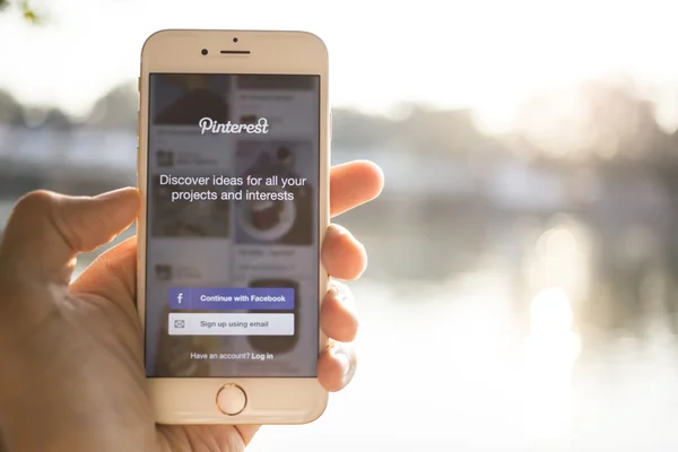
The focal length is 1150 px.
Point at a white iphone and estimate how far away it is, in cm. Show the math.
Pixel: (233, 224)
Opposite edges: (233, 31), (233, 420)
Size in the image = 420 − 31 = 389 px
True size ≈ 13.7 cm
Depth = focal length × true size ÷ size in the image = 1150 × 13.7 ÷ 389 = 40.5 cm
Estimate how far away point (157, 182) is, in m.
0.40
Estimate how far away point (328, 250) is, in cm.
40.4
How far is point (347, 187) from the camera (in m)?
0.43
